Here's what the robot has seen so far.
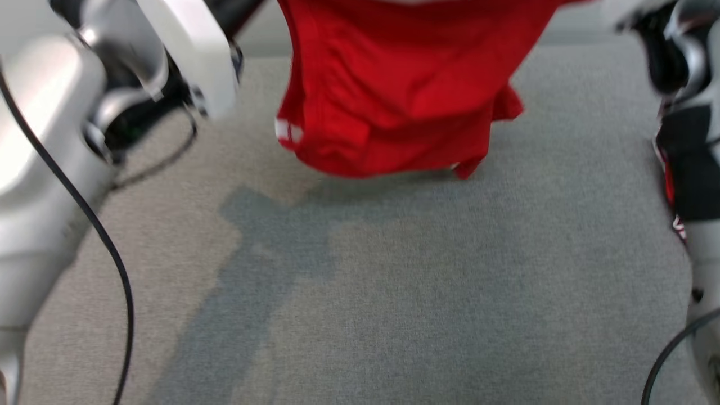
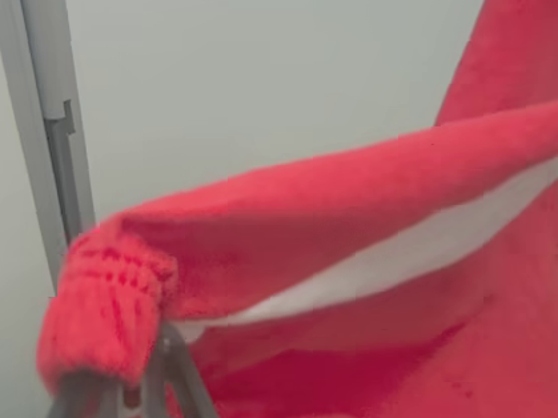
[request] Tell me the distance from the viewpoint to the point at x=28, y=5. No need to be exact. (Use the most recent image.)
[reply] 576 mm
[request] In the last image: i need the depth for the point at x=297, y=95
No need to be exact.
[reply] 759 mm
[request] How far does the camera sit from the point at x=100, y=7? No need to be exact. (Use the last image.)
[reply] 560 mm
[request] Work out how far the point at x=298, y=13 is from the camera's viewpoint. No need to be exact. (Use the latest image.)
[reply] 711 mm
